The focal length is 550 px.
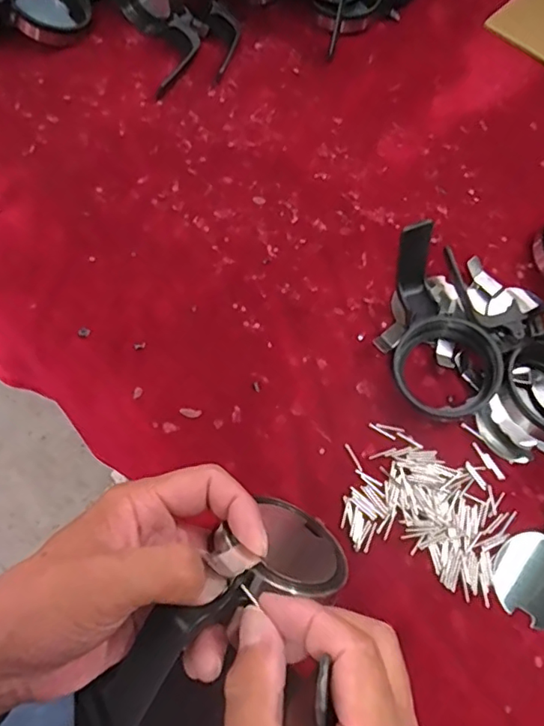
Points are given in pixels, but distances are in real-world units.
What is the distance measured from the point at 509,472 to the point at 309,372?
6.03 inches

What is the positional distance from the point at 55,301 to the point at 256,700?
29.7 cm

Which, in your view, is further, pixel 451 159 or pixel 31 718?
pixel 451 159

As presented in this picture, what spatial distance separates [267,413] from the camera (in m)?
0.376

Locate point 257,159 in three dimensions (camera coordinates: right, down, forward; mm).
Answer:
(-13, -176, 476)

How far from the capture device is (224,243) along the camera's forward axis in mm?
433

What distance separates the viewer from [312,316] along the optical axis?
0.413 meters

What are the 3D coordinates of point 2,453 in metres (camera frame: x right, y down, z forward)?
(-0.532, 0.178, 1.086)

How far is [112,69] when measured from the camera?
50.2 cm

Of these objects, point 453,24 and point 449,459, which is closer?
point 449,459

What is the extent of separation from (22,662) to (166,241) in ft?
0.976

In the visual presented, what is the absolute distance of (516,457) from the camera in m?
0.383

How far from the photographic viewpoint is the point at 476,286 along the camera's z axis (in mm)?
435

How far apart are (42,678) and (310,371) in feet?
0.785

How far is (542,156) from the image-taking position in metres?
0.516

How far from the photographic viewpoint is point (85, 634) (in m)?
0.222

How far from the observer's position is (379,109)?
0.514 metres

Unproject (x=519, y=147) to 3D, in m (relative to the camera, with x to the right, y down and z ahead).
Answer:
(0.233, -0.203, 0.518)

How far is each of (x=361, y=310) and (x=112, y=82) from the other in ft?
1.018

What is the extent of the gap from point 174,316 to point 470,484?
0.236 metres

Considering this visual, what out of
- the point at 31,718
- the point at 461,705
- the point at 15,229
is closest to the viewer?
the point at 461,705

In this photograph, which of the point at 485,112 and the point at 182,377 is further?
the point at 485,112

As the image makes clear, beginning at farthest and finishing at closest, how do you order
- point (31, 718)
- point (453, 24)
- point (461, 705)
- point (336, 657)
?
point (453, 24) → point (31, 718) → point (461, 705) → point (336, 657)
